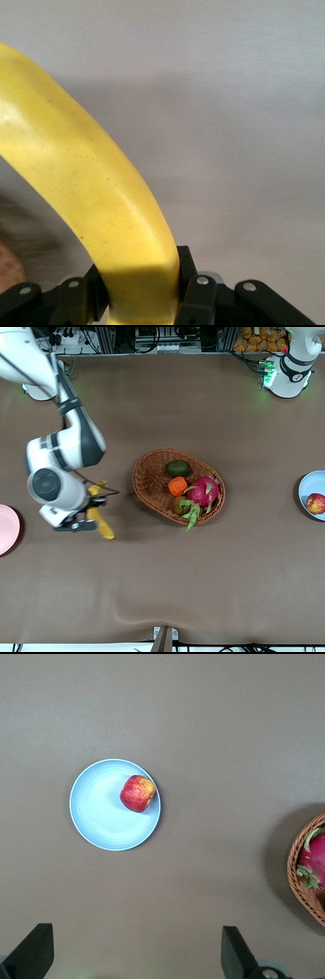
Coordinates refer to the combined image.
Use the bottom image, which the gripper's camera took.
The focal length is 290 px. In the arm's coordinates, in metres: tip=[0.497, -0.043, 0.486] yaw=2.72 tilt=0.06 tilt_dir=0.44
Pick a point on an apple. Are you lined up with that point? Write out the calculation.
Apple: at (137, 794)
Spot straight below the gripper: (159, 832)
Offset right in the picture: about -0.040 m
Offset up in the picture: about 0.087 m
Picture right, in the arm's axes = (cos(yaw), sin(yaw)) = (cos(2.72), sin(2.72)) = (-0.912, 0.409)
Picture up, in the arm's axes = (-sin(yaw), cos(yaw)) = (-0.409, -0.912)
Move = offset right * picture right + offset up * picture up = -0.040 * (-0.912, 0.409) + 0.087 * (-0.409, -0.912) = (0.001, -0.096) m
Target = tip + move = (0.497, -0.043) + (0.001, -0.096) = (0.498, -0.139) m
Length of the move = sqrt(0.001^2 + (-0.096)^2) = 0.096 m
Lined up (within 0.02 m)? 0.096 >= 0.02, so no
